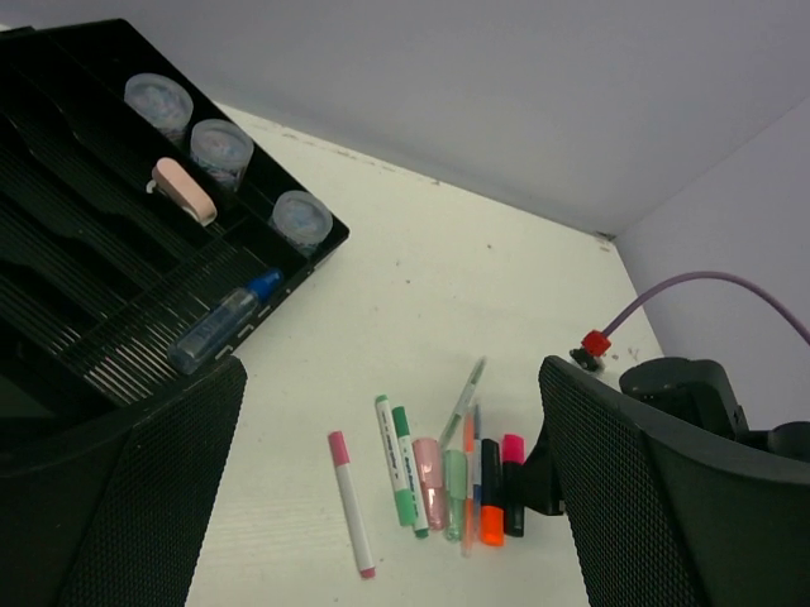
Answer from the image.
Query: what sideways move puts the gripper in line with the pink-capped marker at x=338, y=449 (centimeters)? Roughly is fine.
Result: 6 centimeters to the left
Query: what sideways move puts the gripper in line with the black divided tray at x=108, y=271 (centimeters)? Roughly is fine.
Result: 24 centimeters to the left
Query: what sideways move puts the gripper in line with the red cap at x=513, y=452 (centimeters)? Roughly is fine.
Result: 12 centimeters to the right
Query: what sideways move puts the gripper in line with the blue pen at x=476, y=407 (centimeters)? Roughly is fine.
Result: 8 centimeters to the right
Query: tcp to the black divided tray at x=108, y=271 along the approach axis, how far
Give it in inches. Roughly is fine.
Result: ~8 inches
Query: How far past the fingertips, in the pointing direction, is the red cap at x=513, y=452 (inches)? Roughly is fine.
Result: ~6 inches
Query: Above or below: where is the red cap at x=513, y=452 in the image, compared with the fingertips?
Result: below
